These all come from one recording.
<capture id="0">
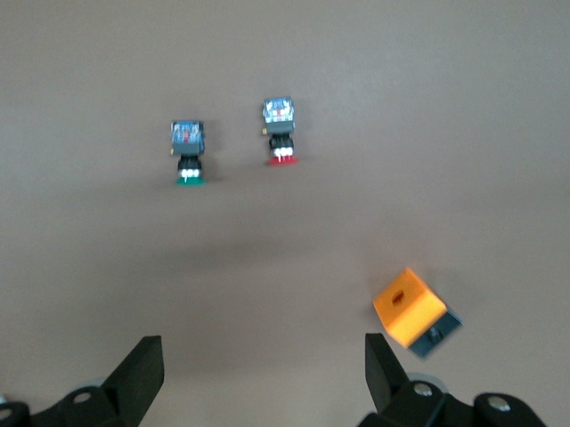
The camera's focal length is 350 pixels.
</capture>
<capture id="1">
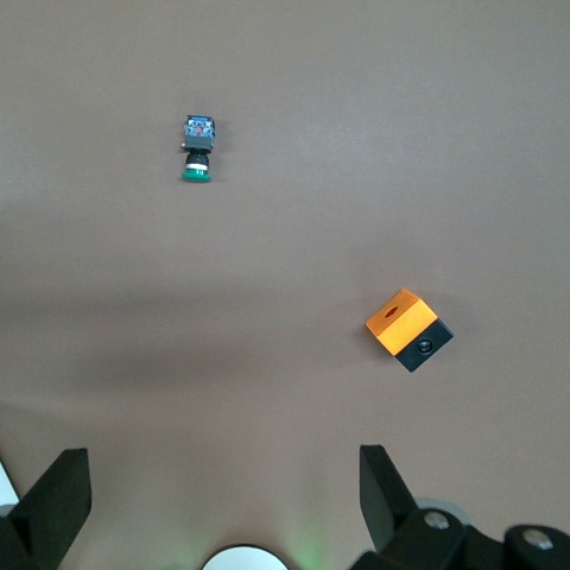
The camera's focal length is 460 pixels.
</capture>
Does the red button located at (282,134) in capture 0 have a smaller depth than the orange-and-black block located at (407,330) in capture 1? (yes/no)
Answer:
Yes
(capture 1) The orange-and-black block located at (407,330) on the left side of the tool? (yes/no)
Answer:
No
